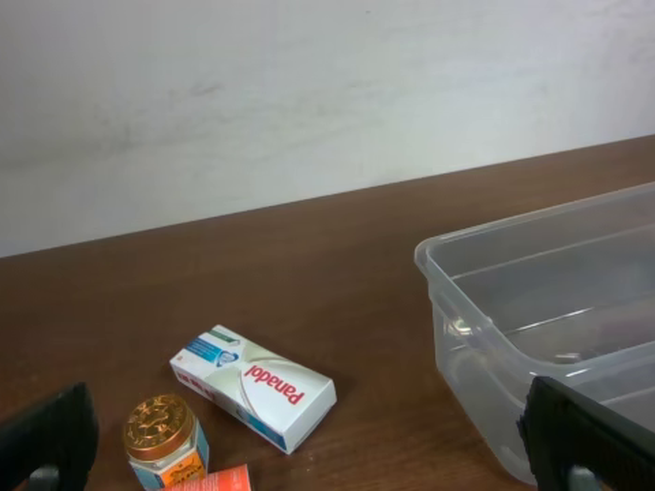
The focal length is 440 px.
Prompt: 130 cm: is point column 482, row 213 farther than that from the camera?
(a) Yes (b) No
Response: b

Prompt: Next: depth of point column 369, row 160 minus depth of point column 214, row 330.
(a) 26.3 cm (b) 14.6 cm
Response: a

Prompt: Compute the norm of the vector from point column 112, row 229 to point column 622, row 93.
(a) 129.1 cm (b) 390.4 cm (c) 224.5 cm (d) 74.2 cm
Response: d

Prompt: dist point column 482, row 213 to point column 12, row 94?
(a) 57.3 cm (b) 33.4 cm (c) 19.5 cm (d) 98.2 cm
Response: a

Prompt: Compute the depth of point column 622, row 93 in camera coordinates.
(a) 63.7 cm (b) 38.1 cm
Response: a

